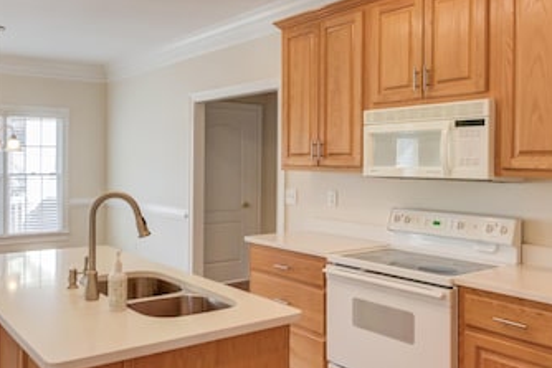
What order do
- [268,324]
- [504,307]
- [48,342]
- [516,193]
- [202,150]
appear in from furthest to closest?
1. [202,150]
2. [516,193]
3. [504,307]
4. [268,324]
5. [48,342]

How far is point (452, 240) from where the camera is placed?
10.4ft

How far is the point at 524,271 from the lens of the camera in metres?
2.78

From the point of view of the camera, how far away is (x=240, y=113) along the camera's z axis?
616cm

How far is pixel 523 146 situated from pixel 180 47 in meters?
3.57

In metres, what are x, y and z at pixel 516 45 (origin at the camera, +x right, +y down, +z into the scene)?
(1.09, -0.65, 2.65)

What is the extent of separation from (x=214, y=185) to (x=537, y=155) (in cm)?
385

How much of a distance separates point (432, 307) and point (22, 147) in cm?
523

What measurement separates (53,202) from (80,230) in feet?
1.65

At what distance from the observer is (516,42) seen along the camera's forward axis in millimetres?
2645

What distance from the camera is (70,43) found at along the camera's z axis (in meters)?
5.34

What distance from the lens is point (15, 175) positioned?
20.2ft

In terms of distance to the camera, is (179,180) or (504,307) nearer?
(504,307)

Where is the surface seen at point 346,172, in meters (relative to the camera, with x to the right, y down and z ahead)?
(0.42, -0.08, 3.45)

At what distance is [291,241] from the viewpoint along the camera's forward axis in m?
3.57

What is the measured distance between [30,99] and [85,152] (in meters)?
0.95

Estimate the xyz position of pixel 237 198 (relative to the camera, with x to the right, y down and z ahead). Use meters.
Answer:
(-0.47, 0.17, 6.21)

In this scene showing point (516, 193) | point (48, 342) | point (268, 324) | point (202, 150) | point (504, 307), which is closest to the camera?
point (48, 342)

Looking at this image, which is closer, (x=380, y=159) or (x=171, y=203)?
(x=380, y=159)

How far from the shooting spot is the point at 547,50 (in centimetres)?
255

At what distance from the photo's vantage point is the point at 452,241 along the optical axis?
3185 millimetres

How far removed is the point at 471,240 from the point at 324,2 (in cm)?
188
